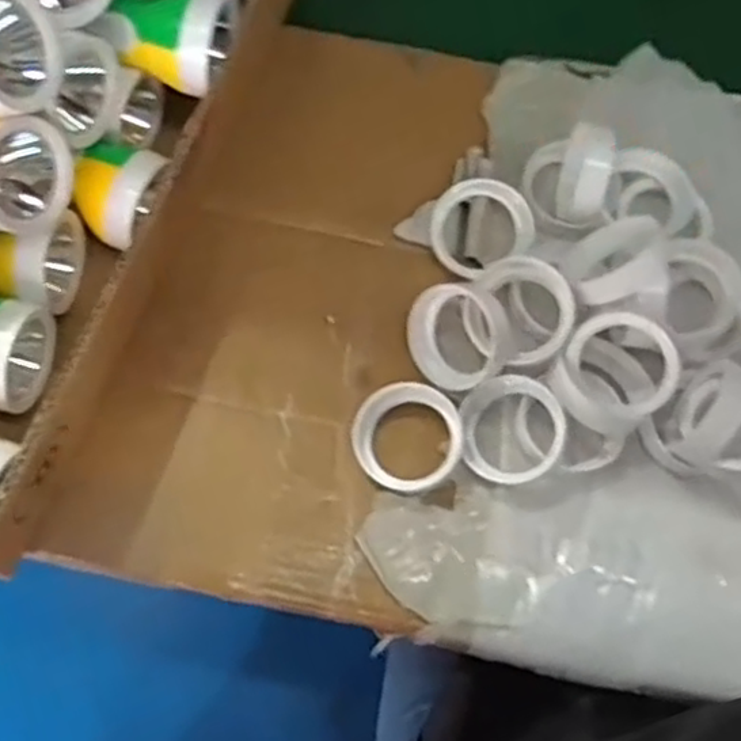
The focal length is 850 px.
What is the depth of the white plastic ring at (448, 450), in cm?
43.2
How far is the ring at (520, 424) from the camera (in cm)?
43.2
